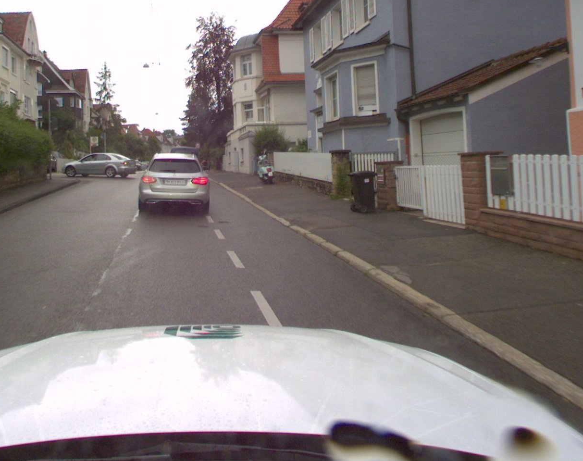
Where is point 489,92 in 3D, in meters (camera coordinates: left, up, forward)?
(-4.55, 3.27, 11.77)

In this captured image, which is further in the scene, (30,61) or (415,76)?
(30,61)

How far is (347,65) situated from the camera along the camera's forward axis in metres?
15.4

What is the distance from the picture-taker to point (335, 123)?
15.9 metres

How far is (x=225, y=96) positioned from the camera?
38.0 meters

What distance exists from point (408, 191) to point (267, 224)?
311 cm

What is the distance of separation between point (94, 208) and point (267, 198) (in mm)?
5391

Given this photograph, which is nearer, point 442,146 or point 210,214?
point 210,214

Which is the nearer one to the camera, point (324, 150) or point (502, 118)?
point (502, 118)

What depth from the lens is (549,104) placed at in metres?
12.1

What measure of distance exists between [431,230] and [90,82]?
7569 centimetres

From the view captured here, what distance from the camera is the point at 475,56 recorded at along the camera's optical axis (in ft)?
48.3

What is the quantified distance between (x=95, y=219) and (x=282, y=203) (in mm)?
5507

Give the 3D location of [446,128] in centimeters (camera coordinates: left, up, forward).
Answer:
(-399, 273, 1321)

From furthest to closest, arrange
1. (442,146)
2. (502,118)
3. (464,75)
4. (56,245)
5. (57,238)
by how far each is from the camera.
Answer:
(464,75) → (442,146) → (502,118) → (57,238) → (56,245)

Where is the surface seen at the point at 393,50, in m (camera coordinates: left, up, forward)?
(-3.00, 5.37, 14.22)

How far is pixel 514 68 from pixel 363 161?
435cm

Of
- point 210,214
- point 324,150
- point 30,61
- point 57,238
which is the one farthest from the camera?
point 30,61

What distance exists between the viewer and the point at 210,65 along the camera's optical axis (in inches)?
1512

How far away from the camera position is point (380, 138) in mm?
15210

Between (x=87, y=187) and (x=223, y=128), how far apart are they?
22.7 meters

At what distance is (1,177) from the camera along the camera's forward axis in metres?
14.0

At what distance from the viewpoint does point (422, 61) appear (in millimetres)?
14363
